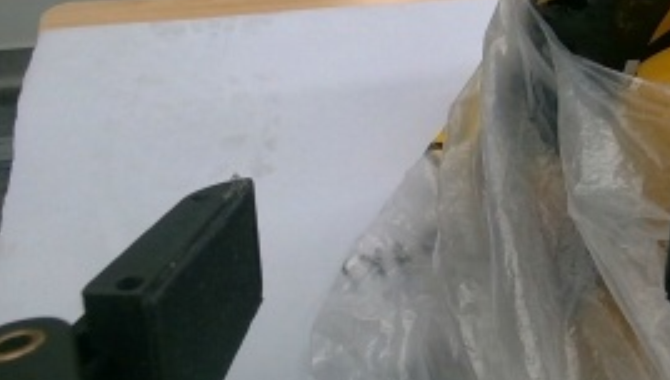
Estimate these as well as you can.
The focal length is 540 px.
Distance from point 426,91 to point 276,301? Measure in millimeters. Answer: 189
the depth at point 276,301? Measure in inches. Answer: 9.5
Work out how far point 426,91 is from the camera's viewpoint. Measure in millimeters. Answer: 363
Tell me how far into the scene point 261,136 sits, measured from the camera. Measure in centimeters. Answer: 32.2
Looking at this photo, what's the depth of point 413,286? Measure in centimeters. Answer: 23.6
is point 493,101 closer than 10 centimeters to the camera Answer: No.
